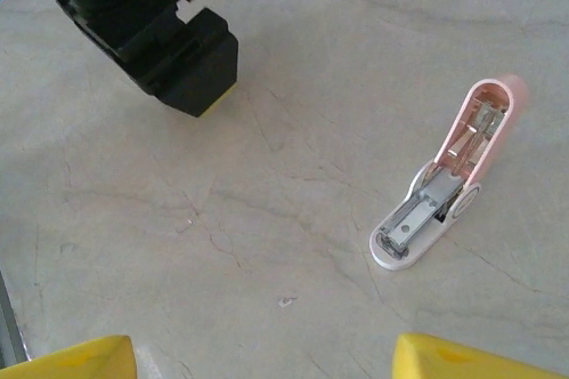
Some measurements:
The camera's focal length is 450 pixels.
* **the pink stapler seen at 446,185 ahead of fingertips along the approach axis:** 0.148 metres
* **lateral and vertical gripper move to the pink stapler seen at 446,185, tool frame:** right 0.100 metres, down 0.031 metres
